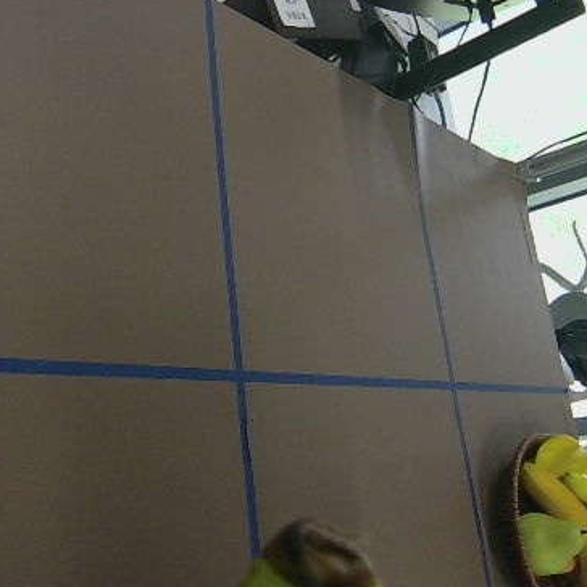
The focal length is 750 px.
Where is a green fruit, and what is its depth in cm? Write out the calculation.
Position in the image: (553, 541)
Edge pixels: (553, 518), (553, 573)
Apparent span = 573 − 518 = 55 px
True span ≈ 6.2 cm
Depth = focal length × true span ÷ apparent span = 750 × 6.2 ÷ 55 = 84.5 cm
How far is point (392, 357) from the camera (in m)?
0.854
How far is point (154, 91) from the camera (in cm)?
67.5
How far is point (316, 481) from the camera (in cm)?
69.8
